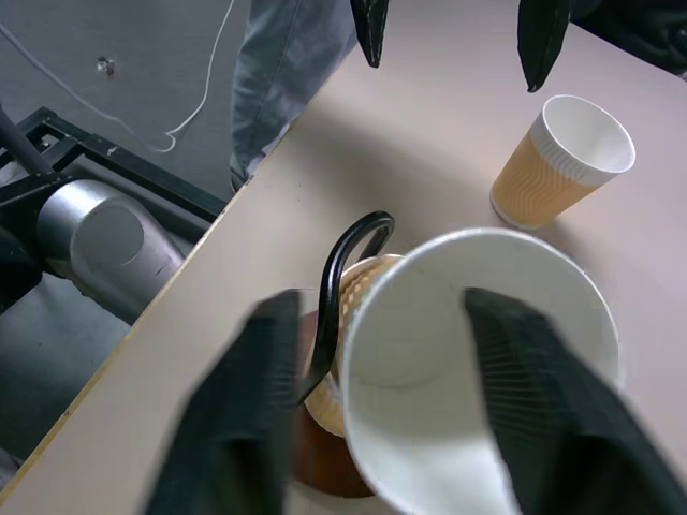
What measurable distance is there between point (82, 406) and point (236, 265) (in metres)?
0.107

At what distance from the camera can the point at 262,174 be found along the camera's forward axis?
297mm

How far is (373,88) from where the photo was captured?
37.2cm

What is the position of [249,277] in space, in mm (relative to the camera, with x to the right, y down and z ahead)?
(-53, 11, 257)

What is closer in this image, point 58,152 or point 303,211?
point 303,211

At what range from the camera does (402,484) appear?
106mm

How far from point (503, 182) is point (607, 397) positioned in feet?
0.968

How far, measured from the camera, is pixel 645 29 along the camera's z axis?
879 mm

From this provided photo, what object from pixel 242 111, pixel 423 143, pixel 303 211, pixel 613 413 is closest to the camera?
pixel 613 413

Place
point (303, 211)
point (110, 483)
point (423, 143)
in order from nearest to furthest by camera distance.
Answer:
point (110, 483)
point (303, 211)
point (423, 143)

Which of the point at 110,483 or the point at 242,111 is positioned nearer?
the point at 110,483

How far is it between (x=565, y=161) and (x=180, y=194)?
0.915m

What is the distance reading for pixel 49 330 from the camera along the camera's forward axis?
3.147 ft

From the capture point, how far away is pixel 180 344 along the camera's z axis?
0.748ft

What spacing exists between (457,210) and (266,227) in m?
0.150

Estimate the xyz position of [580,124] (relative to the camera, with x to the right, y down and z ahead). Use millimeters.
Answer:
(177, -98, 307)

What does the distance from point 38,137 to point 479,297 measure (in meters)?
1.303

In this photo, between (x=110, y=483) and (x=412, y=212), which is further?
(x=412, y=212)

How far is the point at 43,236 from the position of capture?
34.7cm

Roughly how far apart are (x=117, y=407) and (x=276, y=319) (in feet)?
0.551

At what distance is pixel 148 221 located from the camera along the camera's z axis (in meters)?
0.393

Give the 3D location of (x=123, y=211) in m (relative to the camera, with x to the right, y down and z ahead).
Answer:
(-0.189, -0.042, 0.372)

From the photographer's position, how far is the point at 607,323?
124mm
